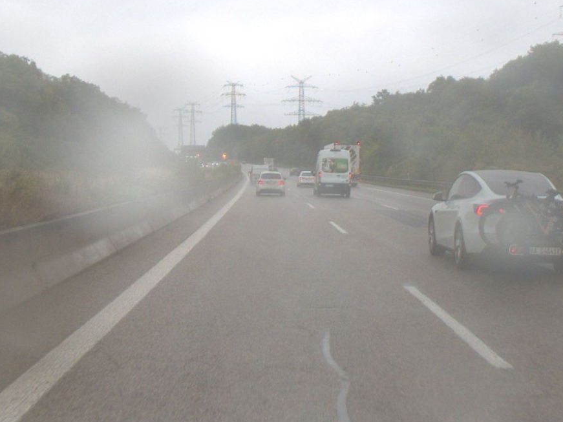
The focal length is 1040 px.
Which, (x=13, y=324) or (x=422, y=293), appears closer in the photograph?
(x=13, y=324)

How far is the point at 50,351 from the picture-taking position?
8.95 metres

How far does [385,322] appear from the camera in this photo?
10.9 metres

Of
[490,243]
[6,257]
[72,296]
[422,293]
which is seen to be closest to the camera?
[6,257]

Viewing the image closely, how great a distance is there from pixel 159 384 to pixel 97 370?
2.35ft

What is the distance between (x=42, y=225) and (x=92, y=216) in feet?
11.2

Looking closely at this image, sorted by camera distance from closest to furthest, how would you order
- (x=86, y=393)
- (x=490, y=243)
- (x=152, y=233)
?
1. (x=86, y=393)
2. (x=490, y=243)
3. (x=152, y=233)

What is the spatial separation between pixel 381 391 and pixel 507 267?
7879 millimetres

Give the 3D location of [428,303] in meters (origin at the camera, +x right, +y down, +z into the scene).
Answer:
(1.79, 1.07, 12.77)

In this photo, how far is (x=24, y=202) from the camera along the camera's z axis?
569 inches

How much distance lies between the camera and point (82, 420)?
21.6 feet

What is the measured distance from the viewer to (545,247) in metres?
14.7

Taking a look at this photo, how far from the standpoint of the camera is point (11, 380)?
7760 mm

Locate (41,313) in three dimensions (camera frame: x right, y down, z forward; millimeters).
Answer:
(-2583, 1048, 11300)

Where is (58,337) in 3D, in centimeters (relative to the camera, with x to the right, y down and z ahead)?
(-210, 113, 989)

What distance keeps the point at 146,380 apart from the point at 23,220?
5764 millimetres

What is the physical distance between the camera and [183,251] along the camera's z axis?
20264 mm

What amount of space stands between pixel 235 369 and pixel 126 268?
8.86 meters

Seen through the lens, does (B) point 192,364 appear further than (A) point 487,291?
No

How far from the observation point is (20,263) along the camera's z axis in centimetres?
1202

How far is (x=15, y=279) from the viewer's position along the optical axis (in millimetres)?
11679

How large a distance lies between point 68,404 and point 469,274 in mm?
9253
